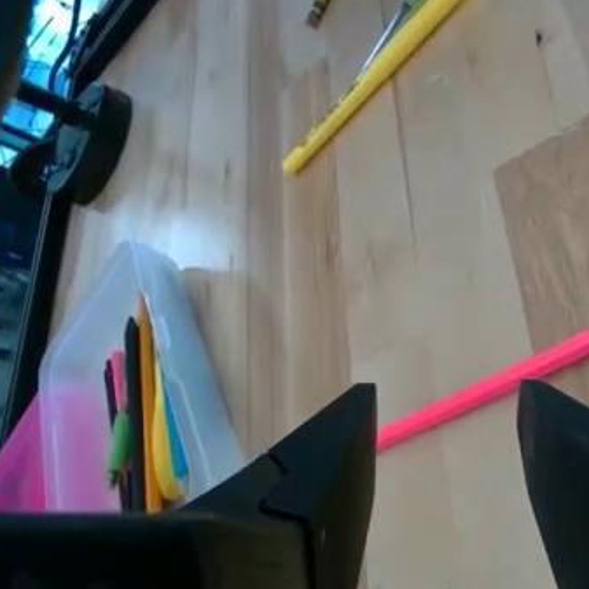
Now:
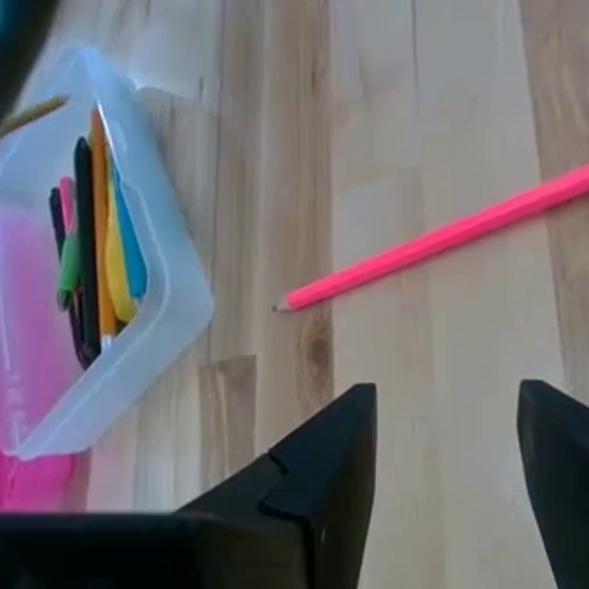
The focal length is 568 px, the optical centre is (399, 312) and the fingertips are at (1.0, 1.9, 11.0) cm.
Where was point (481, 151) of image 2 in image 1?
[478, 322]
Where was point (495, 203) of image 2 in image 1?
[497, 371]
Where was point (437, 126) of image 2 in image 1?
[438, 300]
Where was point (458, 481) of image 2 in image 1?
out of view
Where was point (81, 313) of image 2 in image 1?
[130, 489]
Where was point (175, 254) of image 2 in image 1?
[214, 432]
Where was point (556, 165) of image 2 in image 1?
[545, 335]
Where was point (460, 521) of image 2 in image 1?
out of view
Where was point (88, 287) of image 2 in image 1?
[135, 464]
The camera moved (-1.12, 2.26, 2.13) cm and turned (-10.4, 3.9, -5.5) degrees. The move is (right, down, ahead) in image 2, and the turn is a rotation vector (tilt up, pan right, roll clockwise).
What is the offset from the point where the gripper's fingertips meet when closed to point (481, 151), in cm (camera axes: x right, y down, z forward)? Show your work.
Same point in image 1: (478, 322)
Lens distortion: small
Corrected for the turn = (478, 322) rotated by (10.4, -3.9, 5.5) degrees = (443, 224)
Parallax in y = 224 - 151 = 73 px
Pixels from centre = 224 - 312 = -88 px
Depth = (focal length * move down - pixels from centre * move ahead) / parallax = (568 * 2.26 - (-88) * 2.13) / 73 = (1283.68 - (-187.44)) / 73 = 1471.12 / 73 = 20.2 cm
Right of the camera = (x - centre x) * depth / focal length = (481 - 399) * 20.2 / 568 = 2.9 cm
Down from the camera = (y - centre y) * depth / focal length = (151 - 312) * 20.2 / 568 = -5.7 cm
Offset = (right, down, depth) - fingertips = (2.9, -5.7, 20.2) - (1.0, 1.9, 11.0) = (1.9, -7.6, 9.2) cm
Between the fingers? no
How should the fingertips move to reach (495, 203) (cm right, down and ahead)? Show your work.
Same point in image 1: (497, 371)
Lens distortion: small
Corrected for the turn = (497, 371) rotated by (10.4, -3.9, 5.5) degrees = (456, 275)
Parallax in y = 275 - 203 = 72 px
Pixels from centre = 275 - 312 = -37 px
Depth = (focal length * move down - pixels from centre * move ahead) / parallax = (568 * 2.26 - (-37) * 2.13) / 72 = (1283.68 - (-78.81)) / 72 = 1362.49 / 72 = 18.9 cm
Right of the camera = (x - centre x) * depth / focal length = (495 - 399) * 18.9 / 568 = 3.2 cm
Down from the camera = (y - centre y) * depth / focal length = (203 - 312) * 18.9 / 568 = -3.6 cm
Offset = (right, down, depth) - fingertips = (3.2, -3.6, 18.9) - (1.0, 1.9, 11.0) = (2.2, -5.5, 7.9) cm
Between the fingers? no
